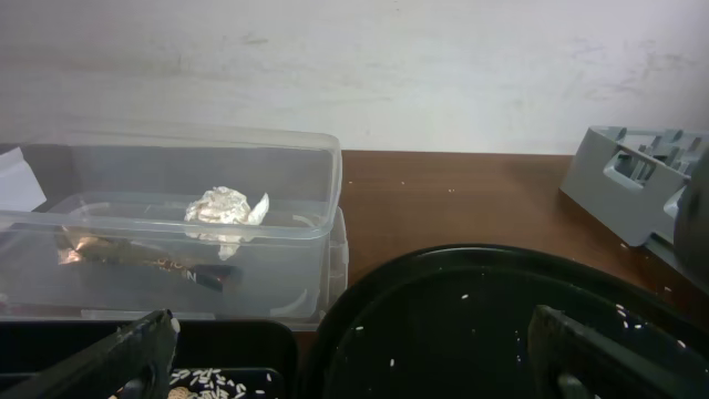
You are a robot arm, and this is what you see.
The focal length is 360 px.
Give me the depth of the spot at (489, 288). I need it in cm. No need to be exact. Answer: 35 cm, roughly.
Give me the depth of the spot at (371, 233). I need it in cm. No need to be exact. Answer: 43 cm, roughly.
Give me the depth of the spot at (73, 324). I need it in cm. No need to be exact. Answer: 23 cm, roughly.
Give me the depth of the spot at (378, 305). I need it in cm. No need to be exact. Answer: 32 cm, roughly.
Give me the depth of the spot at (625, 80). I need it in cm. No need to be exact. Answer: 64 cm, roughly.
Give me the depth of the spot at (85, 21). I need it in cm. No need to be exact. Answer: 48 cm, roughly.
